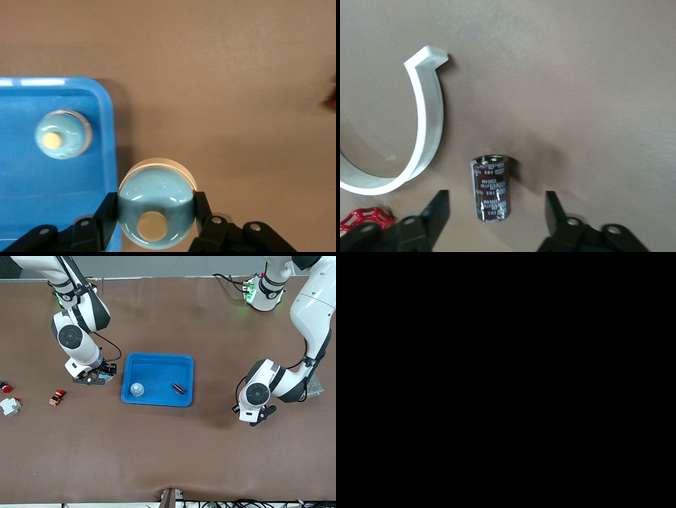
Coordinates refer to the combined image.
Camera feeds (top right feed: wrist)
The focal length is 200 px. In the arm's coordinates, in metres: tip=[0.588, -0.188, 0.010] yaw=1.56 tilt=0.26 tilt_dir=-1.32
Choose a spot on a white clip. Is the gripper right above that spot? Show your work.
White clip: at (419, 136)
Where the gripper would land: (496, 205)
Error right in the picture: about -0.062 m
Error up in the picture: about 0.055 m
Picture right, in the arm's axes = (cos(yaw), sin(yaw)) = (cos(1.56), sin(1.56)) = (0.011, 1.000)
Picture up, in the arm's axes = (-sin(yaw), cos(yaw)) = (-1.000, 0.011)
Move = error right * picture right + error up * picture up = -0.062 * (0.011, 1.000) + 0.055 * (-1.000, 0.011) = (-0.056, -0.061) m
Target = tip + move = (0.588, -0.188) + (-0.056, -0.061) = (0.532, -0.249) m
Distance to move = sqrt((-0.056)^2 + (-0.061)^2) = 0.083 m
Lined up (within 0.02 m)? 0.083 >= 0.02, so no
